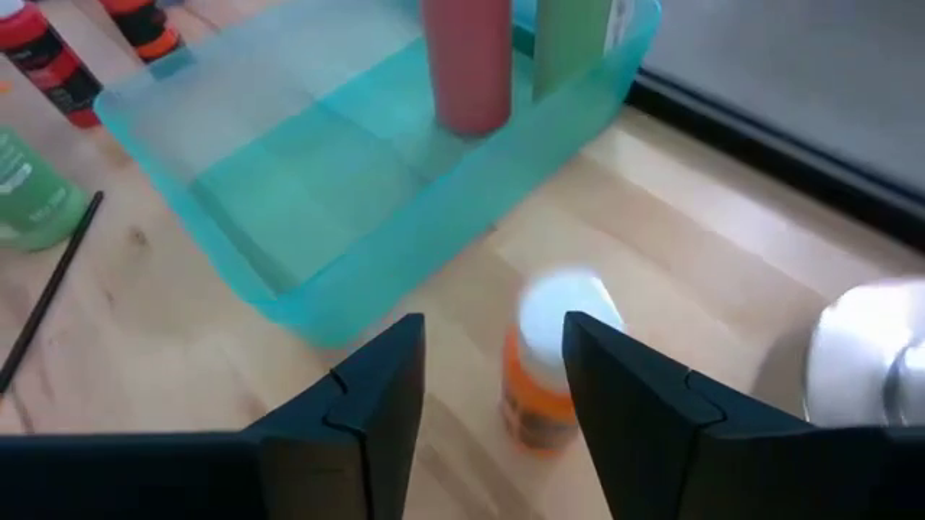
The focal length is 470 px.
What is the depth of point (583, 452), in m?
0.191
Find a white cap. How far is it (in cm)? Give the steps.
Location: (570, 289)
Edges: (524, 367), (600, 280)
Span in pixels = sqrt((600 - 524)**2 + (367 - 280)**2) = 116 px
Real span ~ 3.0 cm
Distance = focal length * real span / span in pixels = 470 * 3.0 / 116 = 12.2 cm
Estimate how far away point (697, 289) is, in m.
0.226
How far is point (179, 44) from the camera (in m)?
0.336
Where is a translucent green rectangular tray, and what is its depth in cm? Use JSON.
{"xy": [328, 195], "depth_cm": 27.9}
